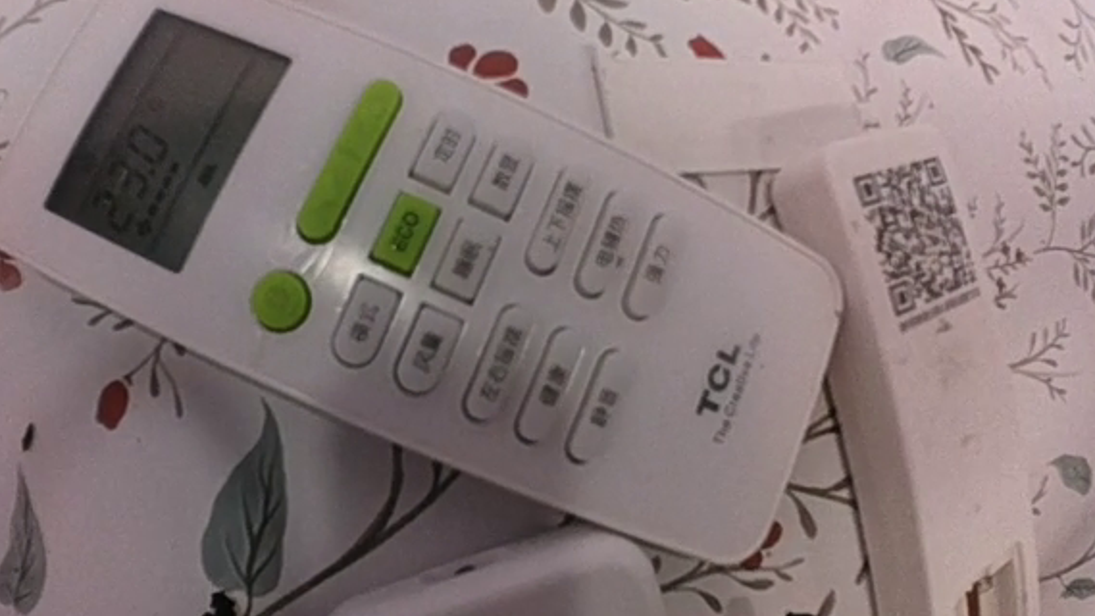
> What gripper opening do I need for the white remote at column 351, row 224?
2.1 in
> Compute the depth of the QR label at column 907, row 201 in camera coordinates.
4.0 in
